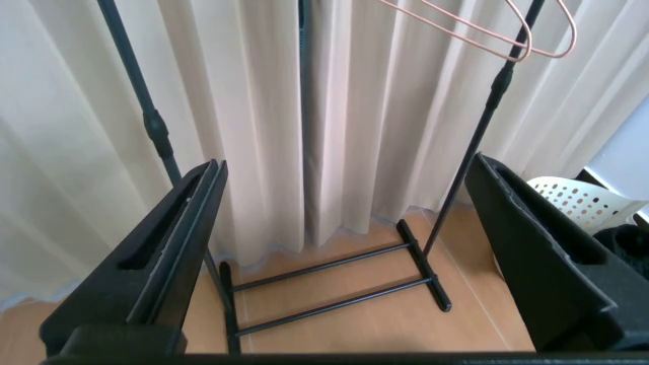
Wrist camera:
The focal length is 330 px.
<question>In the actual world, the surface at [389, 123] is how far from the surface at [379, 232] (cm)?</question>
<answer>53.6 centimeters.</answer>
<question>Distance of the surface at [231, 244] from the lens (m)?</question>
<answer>1.205 meters.</answer>
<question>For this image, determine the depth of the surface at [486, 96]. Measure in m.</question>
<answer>1.045 meters.</answer>
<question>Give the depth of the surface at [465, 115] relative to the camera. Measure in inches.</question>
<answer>43.9 inches.</answer>
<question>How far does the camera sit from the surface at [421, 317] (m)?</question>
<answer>1.184 meters.</answer>
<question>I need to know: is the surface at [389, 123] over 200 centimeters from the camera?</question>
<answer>No.</answer>
